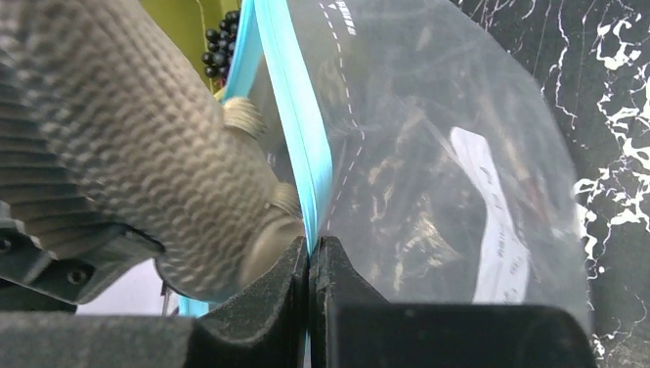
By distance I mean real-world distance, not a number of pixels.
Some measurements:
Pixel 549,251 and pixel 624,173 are 8.4 centimetres apart.
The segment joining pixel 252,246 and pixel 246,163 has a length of 2.9 centimetres.
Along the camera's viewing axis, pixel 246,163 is 14.7 centimetres out.
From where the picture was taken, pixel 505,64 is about 39.9 centimetres away.
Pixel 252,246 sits 15.1 centimetres from the camera.
